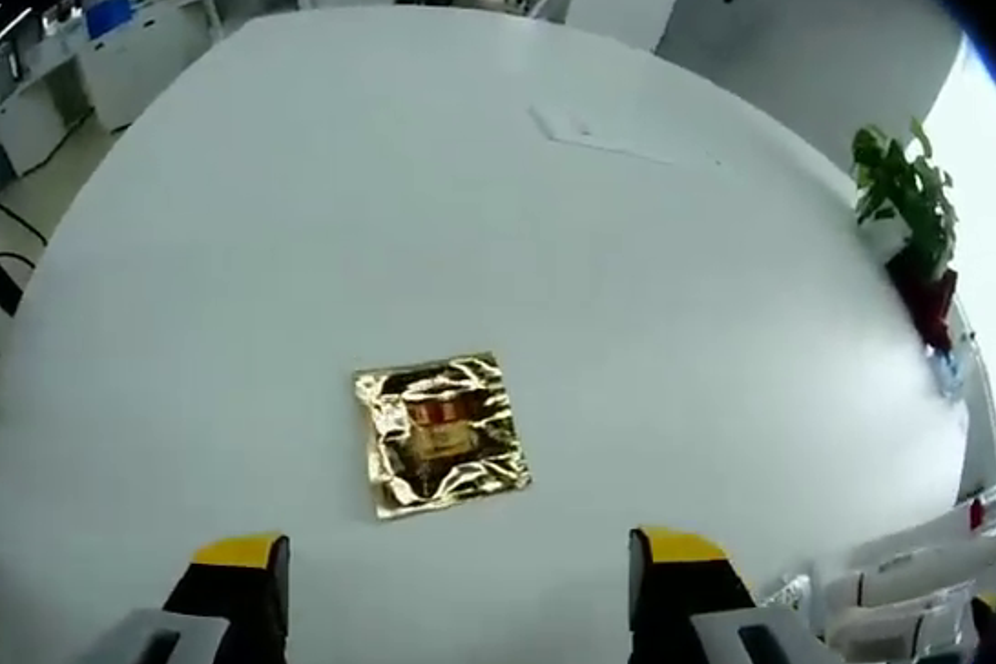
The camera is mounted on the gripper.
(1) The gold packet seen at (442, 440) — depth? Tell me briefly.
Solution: Seen from the camera, the gold packet seen at (442, 440) lies at a depth of 0.156m.
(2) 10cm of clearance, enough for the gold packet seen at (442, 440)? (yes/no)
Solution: yes
